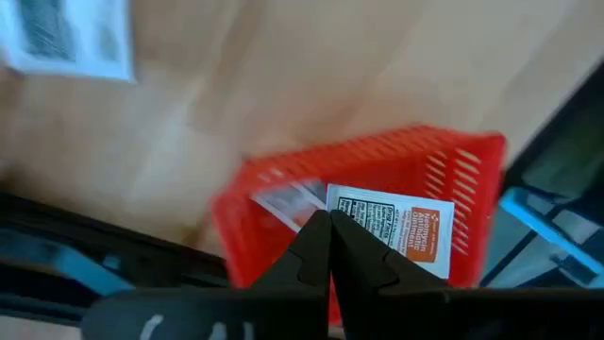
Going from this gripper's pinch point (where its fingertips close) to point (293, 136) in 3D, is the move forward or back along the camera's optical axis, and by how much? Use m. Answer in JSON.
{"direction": "forward", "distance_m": 0.087}

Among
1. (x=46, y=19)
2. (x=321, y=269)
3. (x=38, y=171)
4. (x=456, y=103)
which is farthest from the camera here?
(x=456, y=103)

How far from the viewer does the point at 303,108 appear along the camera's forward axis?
189 millimetres

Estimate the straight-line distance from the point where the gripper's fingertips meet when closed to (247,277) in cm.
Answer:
8.7

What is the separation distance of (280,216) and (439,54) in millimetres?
145

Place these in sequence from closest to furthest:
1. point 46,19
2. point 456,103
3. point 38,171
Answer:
point 46,19, point 38,171, point 456,103

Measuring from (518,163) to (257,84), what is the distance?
21.5cm

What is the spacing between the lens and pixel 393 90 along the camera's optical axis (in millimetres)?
194

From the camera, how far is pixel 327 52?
176mm

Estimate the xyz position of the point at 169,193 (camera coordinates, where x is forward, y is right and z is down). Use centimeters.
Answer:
(19.9, -8.8, 1.3)

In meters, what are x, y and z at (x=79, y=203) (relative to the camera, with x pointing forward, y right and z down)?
(0.190, -0.141, 0.019)

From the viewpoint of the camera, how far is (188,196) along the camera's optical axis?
203mm

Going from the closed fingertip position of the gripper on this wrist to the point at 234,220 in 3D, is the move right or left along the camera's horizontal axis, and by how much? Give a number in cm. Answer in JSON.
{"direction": "left", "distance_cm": 4.6}

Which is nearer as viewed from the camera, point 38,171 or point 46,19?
point 46,19

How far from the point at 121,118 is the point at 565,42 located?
0.284 meters

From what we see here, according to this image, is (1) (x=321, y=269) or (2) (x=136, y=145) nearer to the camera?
(1) (x=321, y=269)

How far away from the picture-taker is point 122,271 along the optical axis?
0.616 feet

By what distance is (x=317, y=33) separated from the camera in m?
0.170

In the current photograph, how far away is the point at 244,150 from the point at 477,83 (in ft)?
0.526

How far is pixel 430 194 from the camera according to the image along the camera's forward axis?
0.707 feet

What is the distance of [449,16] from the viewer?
17.9 centimetres

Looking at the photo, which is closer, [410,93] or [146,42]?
[146,42]

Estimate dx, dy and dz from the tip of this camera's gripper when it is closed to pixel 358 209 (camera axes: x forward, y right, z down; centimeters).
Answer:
(0.4, 1.0, -0.6)

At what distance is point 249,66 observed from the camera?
172 millimetres

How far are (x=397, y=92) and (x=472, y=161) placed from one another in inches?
2.43

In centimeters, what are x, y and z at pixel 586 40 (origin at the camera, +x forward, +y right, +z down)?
(20.3, 18.9, -8.9)

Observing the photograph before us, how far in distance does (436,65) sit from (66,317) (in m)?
0.302
